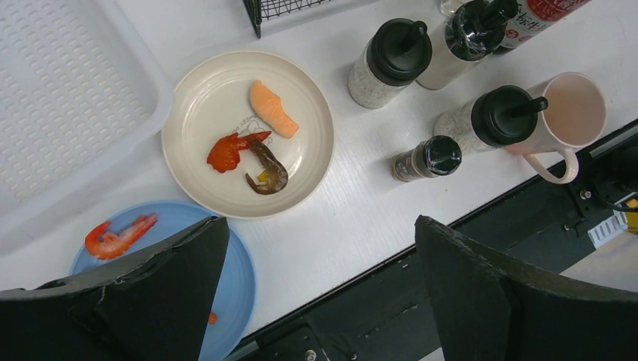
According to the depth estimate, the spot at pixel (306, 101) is 40.8 centimeters from the camera.
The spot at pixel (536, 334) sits 6.4 centimeters from the camera.
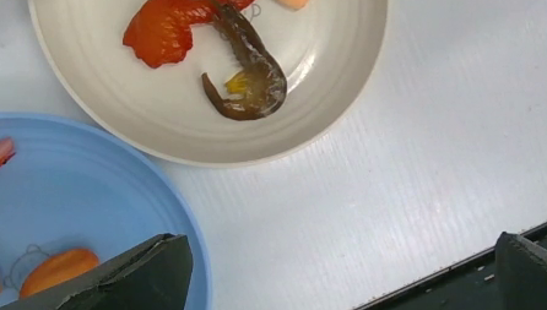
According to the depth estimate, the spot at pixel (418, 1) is 34.0 centimeters from the camera.
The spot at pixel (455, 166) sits 34.6 centimeters from the camera.
